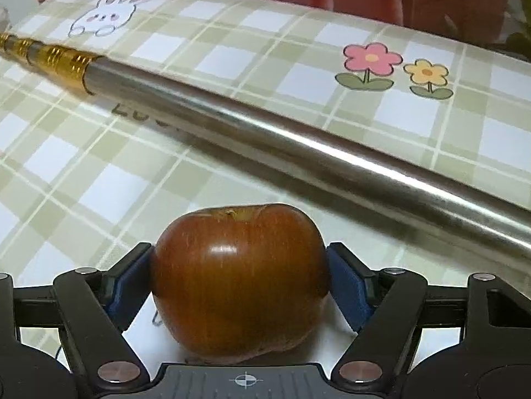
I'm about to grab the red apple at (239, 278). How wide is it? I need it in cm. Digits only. 5.4
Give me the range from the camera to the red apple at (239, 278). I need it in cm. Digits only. 11.0
